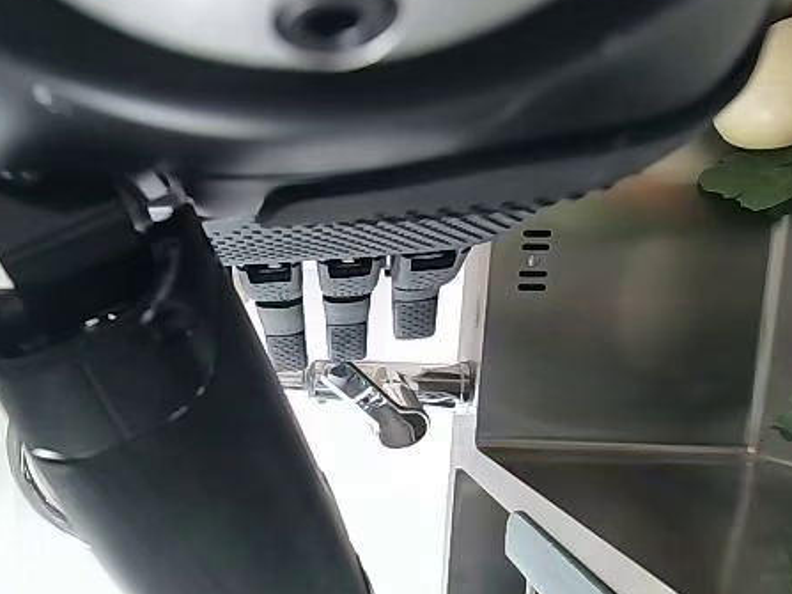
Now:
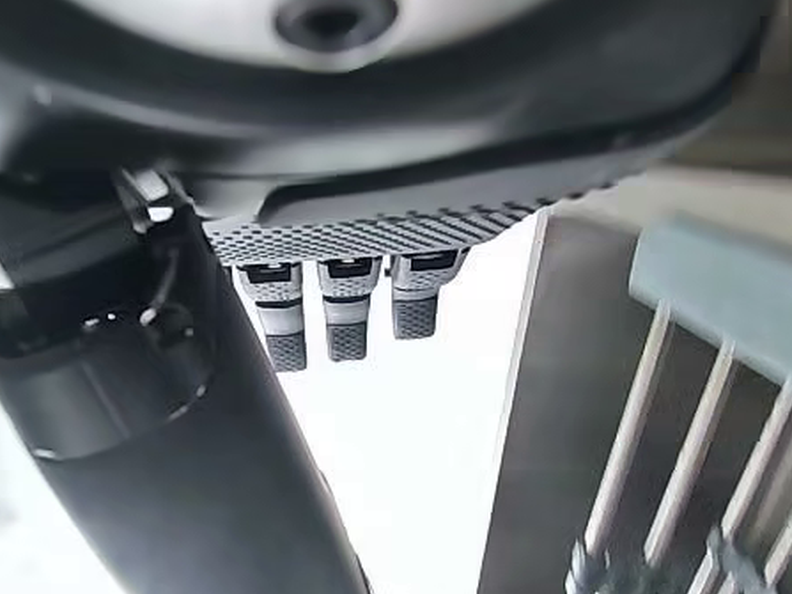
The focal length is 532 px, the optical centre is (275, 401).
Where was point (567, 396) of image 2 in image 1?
out of view
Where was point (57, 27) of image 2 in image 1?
on the gripper
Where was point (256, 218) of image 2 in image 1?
on the gripper
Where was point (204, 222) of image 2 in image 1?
on the gripper
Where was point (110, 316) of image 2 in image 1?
on the gripper
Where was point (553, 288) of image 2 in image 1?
[474, 538]
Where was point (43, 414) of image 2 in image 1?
on the gripper
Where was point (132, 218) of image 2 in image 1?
on the gripper
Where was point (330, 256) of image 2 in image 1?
on the gripper
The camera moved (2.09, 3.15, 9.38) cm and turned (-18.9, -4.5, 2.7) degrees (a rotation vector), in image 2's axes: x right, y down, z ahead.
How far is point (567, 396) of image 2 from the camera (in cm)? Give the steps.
Same point in image 1: out of view, so can't triangulate
Depth by eye ≈ 37.7 cm
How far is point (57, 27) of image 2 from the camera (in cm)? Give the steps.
Same point in image 1: it moves with the camera, so can't triangulate
Depth by eye ≈ 4.0 cm
